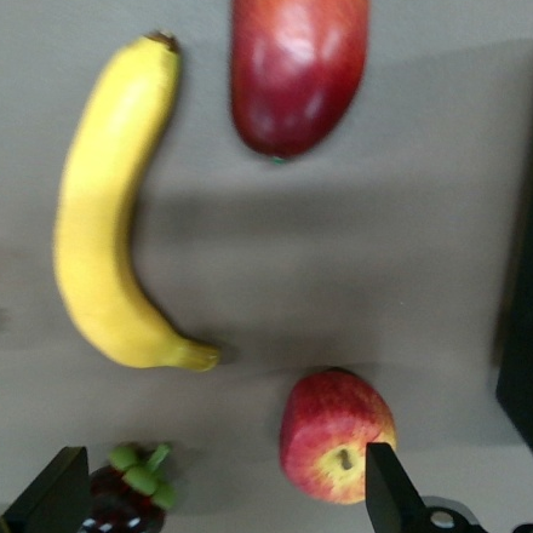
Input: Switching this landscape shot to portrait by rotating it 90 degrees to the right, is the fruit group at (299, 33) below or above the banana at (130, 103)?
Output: below
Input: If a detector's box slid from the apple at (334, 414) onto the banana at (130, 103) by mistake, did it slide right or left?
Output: left
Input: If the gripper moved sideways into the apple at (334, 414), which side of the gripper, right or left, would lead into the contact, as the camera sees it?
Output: right
